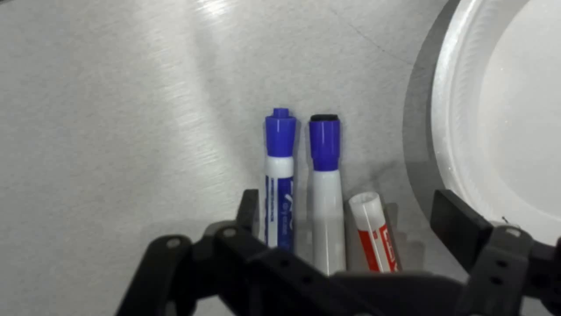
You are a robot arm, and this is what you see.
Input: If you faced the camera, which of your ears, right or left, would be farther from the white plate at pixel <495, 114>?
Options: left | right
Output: right
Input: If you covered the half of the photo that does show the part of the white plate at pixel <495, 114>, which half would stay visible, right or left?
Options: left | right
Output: left
